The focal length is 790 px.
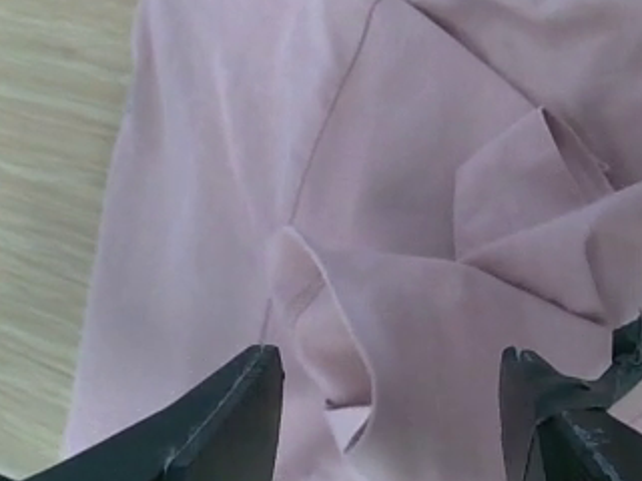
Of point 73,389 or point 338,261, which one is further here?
point 73,389

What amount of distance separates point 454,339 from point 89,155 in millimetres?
217

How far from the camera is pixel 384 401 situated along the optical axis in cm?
17.8

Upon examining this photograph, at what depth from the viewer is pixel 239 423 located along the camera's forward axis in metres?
0.11

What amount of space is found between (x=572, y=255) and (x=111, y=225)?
0.21 metres

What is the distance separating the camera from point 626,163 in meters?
0.24

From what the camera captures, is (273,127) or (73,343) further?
(73,343)

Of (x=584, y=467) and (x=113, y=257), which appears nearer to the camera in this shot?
(x=584, y=467)

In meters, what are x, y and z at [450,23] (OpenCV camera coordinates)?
(0.044, -0.074, 0.267)

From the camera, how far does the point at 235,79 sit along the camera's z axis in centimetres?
30.4

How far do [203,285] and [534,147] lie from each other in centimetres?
14.3

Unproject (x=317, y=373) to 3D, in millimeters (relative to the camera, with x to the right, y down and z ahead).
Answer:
(-1, 39, 228)

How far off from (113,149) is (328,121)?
0.356 feet

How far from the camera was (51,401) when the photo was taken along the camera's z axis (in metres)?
0.37

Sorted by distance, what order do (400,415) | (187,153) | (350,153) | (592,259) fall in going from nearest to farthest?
(400,415)
(592,259)
(350,153)
(187,153)

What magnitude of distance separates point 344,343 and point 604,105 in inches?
4.46

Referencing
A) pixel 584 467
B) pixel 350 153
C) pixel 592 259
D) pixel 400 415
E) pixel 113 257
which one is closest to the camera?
pixel 584 467

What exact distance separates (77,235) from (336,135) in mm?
138

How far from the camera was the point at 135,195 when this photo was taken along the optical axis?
334 millimetres

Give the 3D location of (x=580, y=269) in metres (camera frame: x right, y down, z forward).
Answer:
(0.068, 0.008, 0.201)

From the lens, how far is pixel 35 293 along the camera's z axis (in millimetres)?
371

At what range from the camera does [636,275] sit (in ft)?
0.67

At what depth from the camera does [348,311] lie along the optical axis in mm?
185
